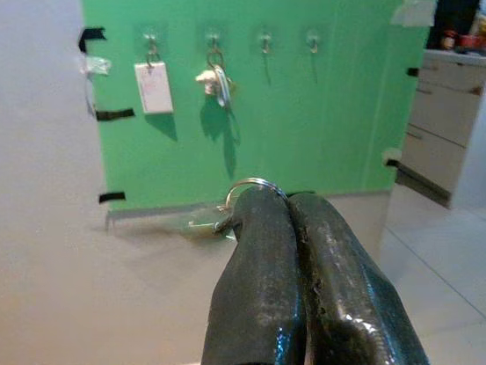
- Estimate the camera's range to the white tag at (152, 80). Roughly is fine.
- ~21 inches
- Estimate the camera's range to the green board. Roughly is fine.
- ~25 inches
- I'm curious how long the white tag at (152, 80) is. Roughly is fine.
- ~3 inches
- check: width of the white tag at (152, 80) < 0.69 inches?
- no
